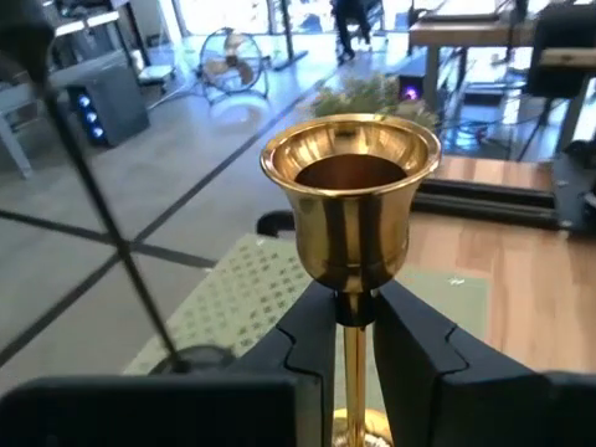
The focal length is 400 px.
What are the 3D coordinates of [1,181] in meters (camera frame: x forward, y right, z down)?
(2.989, -2.132, -0.299)

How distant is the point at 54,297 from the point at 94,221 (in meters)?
0.592

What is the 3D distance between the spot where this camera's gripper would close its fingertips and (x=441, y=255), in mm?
449

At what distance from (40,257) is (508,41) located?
2398 mm

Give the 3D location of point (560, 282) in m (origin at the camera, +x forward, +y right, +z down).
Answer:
(0.455, 0.310, 0.070)

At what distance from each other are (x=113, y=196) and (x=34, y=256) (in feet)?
1.907

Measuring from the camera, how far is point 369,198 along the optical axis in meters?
0.068

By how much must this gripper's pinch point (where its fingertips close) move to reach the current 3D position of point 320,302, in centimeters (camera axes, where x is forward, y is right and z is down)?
(-2.1, -1.1, -0.3)

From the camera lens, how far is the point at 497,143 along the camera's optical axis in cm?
223.8

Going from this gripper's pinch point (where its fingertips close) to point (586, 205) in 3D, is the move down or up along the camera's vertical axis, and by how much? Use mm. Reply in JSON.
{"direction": "up", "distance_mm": 45}

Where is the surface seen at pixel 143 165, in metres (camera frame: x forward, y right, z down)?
(2.896, -1.087, -0.407)

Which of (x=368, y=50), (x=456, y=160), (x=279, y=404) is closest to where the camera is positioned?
(x=279, y=404)

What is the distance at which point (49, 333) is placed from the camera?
1.700 meters

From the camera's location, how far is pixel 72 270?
2.038m

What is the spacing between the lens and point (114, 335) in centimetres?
164.1

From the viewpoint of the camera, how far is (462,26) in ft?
4.865

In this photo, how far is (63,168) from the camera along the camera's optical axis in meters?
3.053

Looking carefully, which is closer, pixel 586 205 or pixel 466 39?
pixel 586 205

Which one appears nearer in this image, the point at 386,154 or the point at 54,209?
the point at 386,154

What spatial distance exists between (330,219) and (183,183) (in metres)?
2.647

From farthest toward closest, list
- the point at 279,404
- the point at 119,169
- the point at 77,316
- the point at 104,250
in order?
1. the point at 119,169
2. the point at 104,250
3. the point at 77,316
4. the point at 279,404

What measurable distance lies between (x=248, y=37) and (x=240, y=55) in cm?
16.9

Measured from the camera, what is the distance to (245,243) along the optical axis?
0.372 metres

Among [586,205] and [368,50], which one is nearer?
[586,205]

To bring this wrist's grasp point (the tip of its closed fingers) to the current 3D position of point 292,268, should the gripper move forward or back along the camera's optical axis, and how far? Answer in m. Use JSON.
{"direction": "forward", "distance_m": 0.228}

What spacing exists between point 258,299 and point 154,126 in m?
3.562

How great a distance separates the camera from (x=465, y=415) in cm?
5.0
